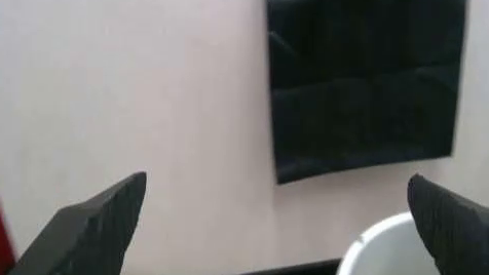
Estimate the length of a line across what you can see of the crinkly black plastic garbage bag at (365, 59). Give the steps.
Actual size ≈ 30.4 cm
Edge pixels: (270, 59), (460, 59)
Size in pixels = 460 - 270 = 190 px
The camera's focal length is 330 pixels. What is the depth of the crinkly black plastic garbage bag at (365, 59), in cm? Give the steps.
Distance from the camera = focal length · actual size / size in pixels = 330 · 30.4 / 190 = 52.8 cm
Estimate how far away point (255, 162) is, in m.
0.57
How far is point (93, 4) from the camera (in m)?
0.46
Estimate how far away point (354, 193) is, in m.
0.62
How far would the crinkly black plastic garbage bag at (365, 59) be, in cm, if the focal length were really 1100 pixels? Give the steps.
Distance from the camera = focal length · actual size / size in pixels = 1100 · 30.4 / 190 = 176.0 cm
